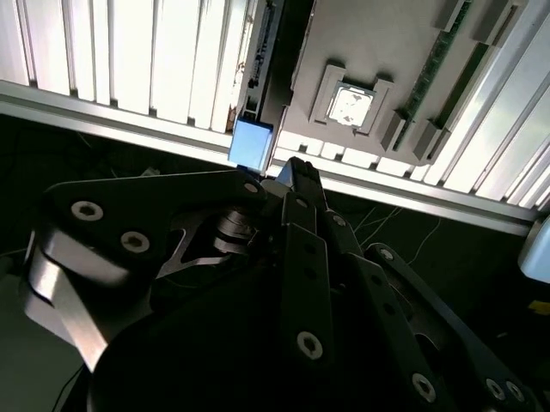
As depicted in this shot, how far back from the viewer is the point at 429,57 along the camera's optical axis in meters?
0.296

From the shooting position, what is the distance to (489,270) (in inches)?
61.39

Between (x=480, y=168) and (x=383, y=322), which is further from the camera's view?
(x=480, y=168)

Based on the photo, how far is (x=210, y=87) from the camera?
331 mm

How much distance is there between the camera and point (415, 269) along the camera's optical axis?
157.8 cm

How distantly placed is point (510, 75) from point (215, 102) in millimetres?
279

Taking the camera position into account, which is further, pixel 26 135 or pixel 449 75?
pixel 26 135

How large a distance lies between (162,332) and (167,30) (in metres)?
0.310

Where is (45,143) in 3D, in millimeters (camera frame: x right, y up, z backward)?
(-869, 231, -1282)

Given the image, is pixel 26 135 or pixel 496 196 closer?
pixel 496 196

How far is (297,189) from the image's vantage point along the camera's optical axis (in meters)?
0.141

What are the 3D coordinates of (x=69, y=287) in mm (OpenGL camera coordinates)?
(-42, -17, -69)

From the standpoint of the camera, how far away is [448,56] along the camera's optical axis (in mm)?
295

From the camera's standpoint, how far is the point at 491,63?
0.307m

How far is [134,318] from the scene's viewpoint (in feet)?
0.230

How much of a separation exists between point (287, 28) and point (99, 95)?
0.840 feet

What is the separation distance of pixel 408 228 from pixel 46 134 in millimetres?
1489
